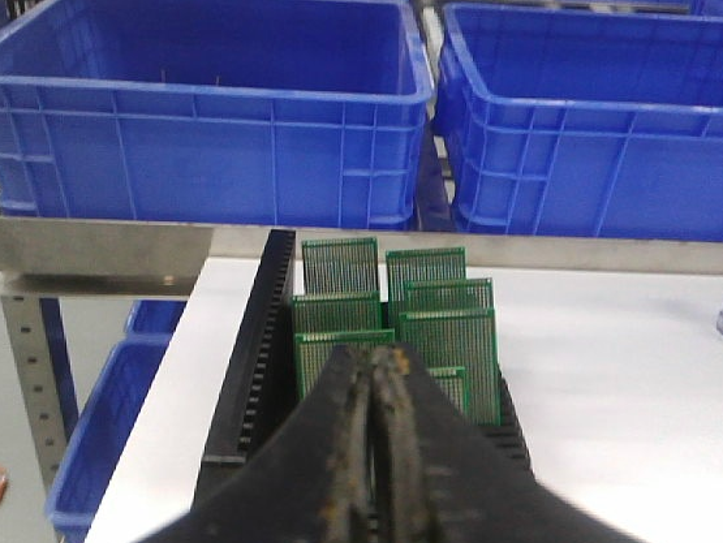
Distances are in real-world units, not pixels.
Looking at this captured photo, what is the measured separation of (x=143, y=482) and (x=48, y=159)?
0.309 metres

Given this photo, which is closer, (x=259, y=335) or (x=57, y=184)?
(x=259, y=335)

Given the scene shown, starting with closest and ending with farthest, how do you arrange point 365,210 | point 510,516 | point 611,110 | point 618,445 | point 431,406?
point 510,516 → point 431,406 → point 618,445 → point 611,110 → point 365,210

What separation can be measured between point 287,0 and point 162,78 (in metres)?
0.184

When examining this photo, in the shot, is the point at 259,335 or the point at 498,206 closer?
the point at 259,335

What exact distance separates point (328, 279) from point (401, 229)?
168mm

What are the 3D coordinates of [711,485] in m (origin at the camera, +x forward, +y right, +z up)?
(0.423, 0.227, -0.138)

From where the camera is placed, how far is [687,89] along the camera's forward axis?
802 mm

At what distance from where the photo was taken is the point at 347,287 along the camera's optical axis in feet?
1.533

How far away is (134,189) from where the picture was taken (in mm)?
578

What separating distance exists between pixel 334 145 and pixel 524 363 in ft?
0.797

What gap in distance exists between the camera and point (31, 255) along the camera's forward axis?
1.992ft

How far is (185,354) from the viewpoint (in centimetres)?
49.3

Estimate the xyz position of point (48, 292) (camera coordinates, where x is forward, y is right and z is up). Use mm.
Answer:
(633, -303, -20)

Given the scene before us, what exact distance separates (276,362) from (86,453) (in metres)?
0.592

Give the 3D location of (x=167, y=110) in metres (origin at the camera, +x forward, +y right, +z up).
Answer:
(0.530, -0.160, 0.134)

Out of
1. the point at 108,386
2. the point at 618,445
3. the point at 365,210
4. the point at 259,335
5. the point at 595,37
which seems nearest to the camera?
the point at 259,335

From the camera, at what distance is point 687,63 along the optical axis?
30.94 inches

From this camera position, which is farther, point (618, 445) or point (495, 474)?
point (618, 445)

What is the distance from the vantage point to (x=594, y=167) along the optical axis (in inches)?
22.71

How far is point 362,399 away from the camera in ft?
0.314

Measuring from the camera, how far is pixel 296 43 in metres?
0.770

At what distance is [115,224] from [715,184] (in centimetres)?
55.2
